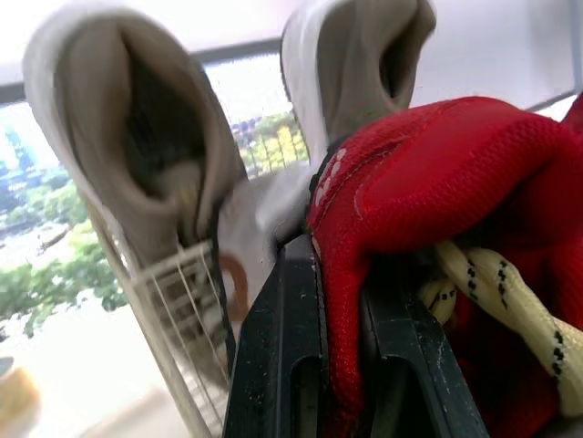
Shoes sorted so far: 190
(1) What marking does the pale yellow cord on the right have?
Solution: It has small black dashes running along it.
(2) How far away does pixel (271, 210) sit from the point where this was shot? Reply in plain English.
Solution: That's 12.0cm.
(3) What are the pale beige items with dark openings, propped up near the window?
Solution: They are a pair of shoes.
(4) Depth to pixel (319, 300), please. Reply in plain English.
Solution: About 6.5cm.
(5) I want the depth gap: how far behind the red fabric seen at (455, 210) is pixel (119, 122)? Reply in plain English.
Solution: Something like 8.1cm.
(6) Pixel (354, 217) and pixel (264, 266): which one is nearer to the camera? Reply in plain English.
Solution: Pixel (354, 217), by the look of it.
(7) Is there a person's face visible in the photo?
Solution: No, there isn't.
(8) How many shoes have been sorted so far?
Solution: 190 shoes
